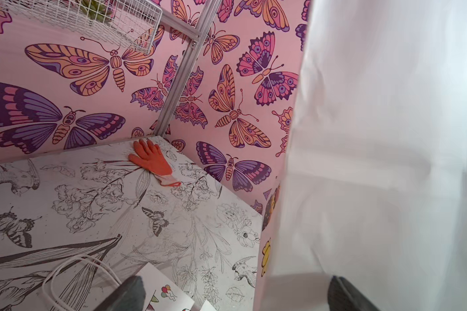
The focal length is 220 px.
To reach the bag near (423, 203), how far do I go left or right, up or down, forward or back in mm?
right by 71, up by 36, forward by 8
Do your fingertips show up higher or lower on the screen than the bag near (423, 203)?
lower
